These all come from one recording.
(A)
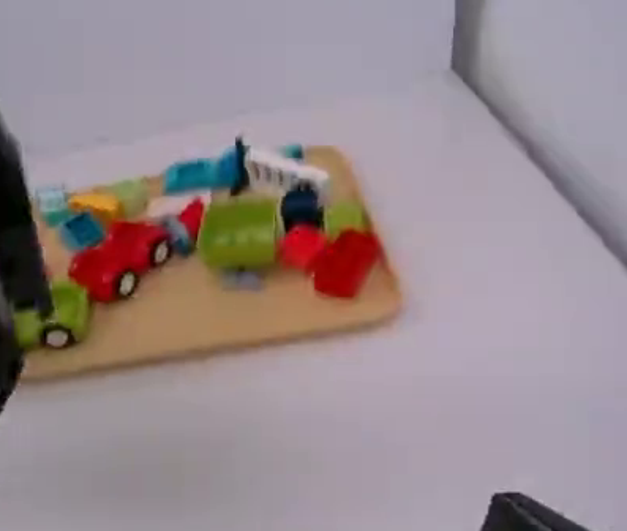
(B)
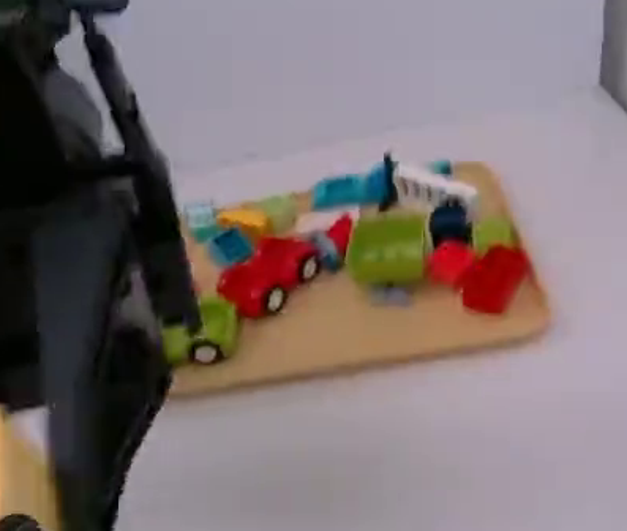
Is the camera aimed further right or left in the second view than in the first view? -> left
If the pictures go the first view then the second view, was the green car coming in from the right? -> no
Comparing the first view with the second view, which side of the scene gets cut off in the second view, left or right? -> right
